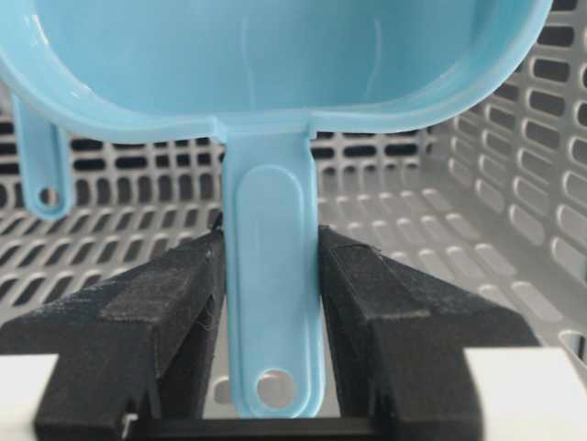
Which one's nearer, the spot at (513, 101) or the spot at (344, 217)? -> the spot at (513, 101)
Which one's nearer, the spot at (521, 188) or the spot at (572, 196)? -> the spot at (572, 196)
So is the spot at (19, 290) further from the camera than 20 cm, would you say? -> yes
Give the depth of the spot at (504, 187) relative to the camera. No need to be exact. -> approximately 32 cm
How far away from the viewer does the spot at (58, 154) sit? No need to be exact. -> approximately 35 cm
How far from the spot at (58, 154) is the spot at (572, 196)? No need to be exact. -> approximately 28 cm
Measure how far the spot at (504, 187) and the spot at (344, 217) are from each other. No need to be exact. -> approximately 10 cm
